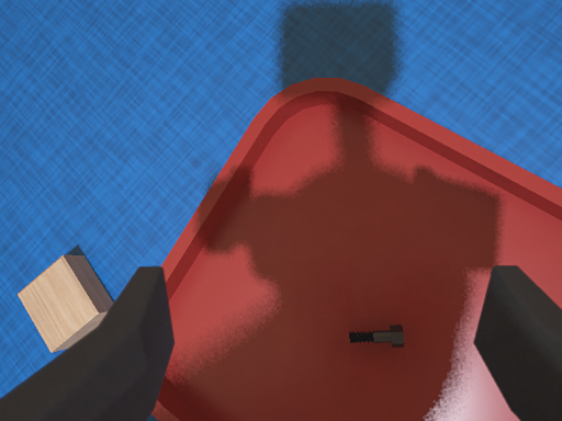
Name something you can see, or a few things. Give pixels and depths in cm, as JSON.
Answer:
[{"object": "bolt", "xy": [381, 336], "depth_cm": 21.1}, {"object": "tray", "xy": [347, 257], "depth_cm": 22.6}, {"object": "block", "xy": [66, 302], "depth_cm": 23.7}]

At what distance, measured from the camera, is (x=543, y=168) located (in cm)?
21.4

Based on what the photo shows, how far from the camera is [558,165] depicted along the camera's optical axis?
213 mm

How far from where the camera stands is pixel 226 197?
233mm

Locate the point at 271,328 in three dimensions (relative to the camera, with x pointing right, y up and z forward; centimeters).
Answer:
(-0.5, -6.2, 23.0)

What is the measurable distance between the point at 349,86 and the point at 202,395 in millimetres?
179

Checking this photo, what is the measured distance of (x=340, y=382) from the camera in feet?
0.719

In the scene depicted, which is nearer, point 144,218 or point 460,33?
point 460,33

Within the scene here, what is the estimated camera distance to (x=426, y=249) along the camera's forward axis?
0.218 meters

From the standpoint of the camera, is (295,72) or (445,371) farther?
(295,72)

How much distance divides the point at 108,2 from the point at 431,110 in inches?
8.36

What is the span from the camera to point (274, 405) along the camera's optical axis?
0.738 feet

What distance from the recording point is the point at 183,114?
10.18 inches

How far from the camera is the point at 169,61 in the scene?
26.5 centimetres

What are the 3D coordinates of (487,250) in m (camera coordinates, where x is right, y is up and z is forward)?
(0.101, -0.019, 0.212)

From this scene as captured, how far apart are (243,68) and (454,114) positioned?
0.120m

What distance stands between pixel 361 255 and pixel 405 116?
72 mm

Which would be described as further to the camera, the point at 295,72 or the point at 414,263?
the point at 295,72
